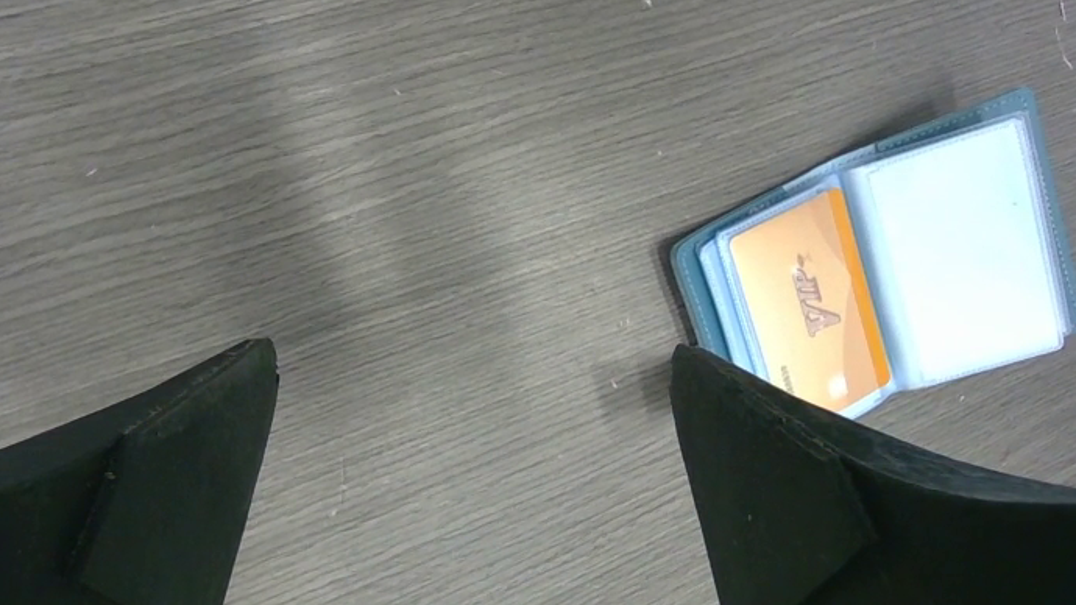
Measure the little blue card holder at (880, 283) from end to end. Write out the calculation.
Actual span: about 14.4 cm
Edges: (696, 333), (1060, 212)
Span in pixels = sqrt((1060 - 696)^2 + (333 - 212)^2) = 384 px
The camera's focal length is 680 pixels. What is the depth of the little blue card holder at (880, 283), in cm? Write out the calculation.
Distance = focal length * actual span / span in pixels = 680 * 14.4 / 384 = 25.5 cm
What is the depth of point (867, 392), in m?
0.27
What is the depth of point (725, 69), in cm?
24.9
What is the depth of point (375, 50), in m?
0.21
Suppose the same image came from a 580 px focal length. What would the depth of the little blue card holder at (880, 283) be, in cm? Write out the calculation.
Distance = focal length * actual span / span in pixels = 580 * 14.4 / 384 = 21.8 cm
